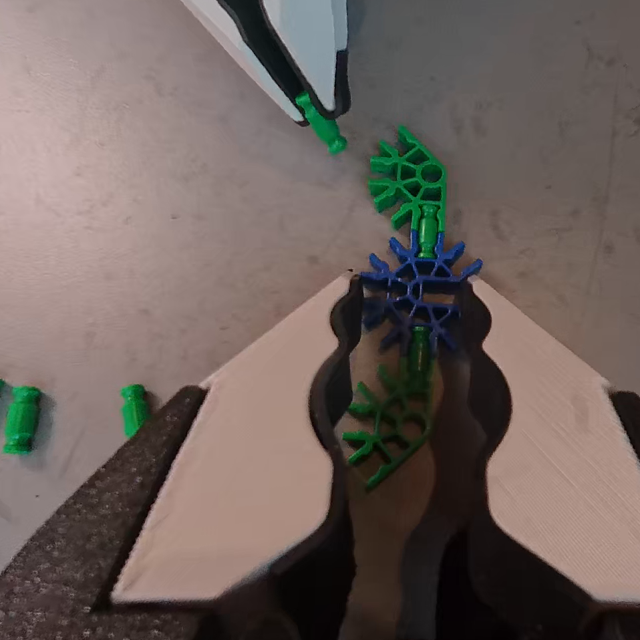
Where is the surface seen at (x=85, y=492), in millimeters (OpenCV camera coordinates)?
(-32, 25, 83)

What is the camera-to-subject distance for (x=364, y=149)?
0.17 m

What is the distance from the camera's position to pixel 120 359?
0.17 metres

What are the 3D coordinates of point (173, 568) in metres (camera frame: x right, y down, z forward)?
(-0.017, 0.031, 0.070)

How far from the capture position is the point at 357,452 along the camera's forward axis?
0.463 feet

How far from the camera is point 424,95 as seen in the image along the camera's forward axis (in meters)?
0.18

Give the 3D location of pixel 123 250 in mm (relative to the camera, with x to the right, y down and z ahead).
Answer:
(-55, -20, 176)

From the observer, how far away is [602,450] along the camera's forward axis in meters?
0.08

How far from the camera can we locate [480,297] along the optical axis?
0.391ft

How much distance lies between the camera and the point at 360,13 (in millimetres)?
191

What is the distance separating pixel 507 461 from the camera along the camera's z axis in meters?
0.08

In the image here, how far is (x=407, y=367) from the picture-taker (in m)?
0.15
